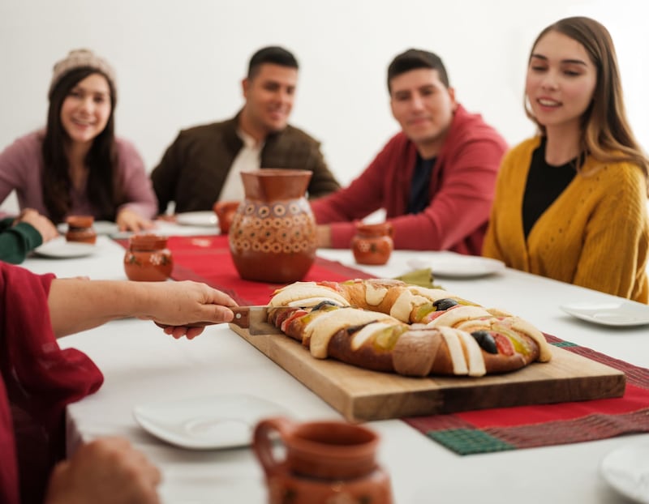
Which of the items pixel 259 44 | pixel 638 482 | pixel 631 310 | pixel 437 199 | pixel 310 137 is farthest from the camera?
pixel 259 44

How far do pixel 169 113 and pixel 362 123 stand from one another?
4.19 feet

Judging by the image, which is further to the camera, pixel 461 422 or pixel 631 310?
pixel 631 310

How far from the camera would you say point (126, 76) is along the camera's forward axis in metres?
4.52

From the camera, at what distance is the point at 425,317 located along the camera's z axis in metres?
1.17

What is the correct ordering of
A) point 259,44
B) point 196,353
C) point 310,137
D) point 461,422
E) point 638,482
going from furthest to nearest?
point 259,44 → point 310,137 → point 196,353 → point 461,422 → point 638,482

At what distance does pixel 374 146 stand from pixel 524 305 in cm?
373

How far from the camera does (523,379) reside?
96cm

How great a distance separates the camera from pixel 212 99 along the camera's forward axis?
187 inches

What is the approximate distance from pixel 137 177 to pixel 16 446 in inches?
90.9

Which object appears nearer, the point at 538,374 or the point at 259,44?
the point at 538,374

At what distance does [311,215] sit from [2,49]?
3274 millimetres

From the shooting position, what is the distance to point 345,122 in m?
5.10

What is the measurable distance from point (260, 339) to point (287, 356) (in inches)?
4.9

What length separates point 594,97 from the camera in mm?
2127

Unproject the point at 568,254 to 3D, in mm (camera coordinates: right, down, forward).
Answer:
(660, 5, 2092)

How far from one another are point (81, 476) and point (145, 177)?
2700 mm

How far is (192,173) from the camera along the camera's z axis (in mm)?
3799

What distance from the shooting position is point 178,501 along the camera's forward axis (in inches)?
28.0

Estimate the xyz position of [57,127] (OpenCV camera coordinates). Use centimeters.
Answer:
(-107, -50, 311)

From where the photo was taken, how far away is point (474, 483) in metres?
0.75

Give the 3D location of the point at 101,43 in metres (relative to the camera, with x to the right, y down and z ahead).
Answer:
(-1.29, -1.20, 4.45)

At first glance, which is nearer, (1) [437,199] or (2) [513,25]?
(1) [437,199]
